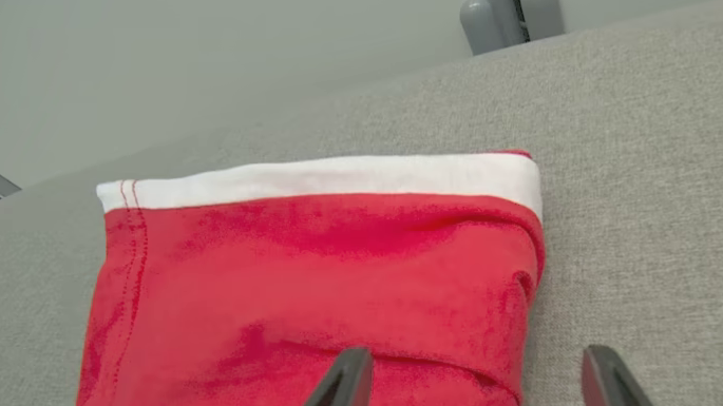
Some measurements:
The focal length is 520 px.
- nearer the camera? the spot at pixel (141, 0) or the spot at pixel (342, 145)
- The spot at pixel (342, 145).
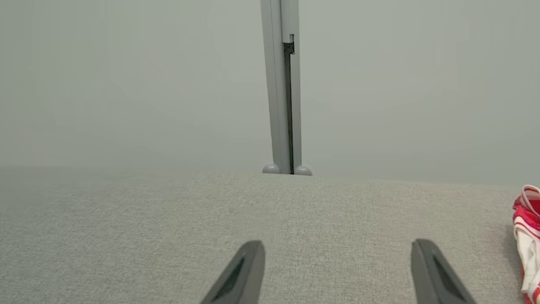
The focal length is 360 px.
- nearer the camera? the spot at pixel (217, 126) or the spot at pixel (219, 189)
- The spot at pixel (219, 189).
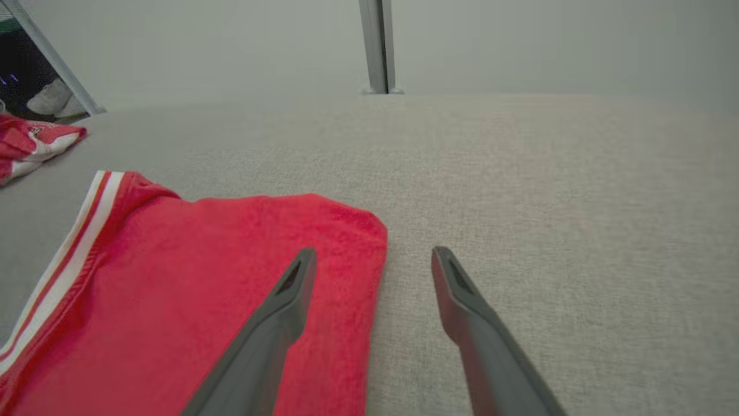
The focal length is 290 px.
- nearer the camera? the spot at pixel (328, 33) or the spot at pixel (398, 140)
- The spot at pixel (398, 140).
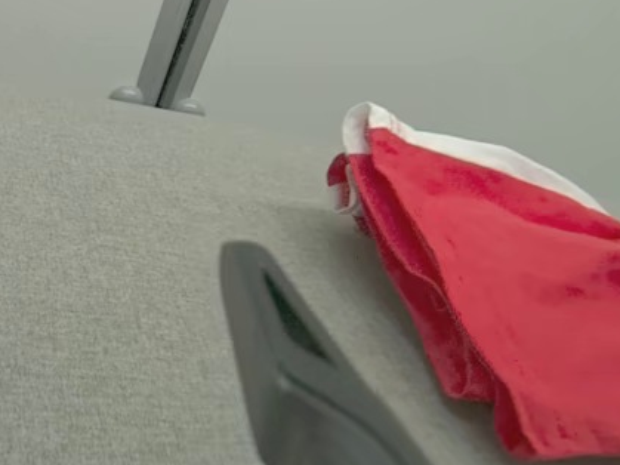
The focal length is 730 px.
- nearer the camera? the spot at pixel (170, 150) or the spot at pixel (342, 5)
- The spot at pixel (170, 150).
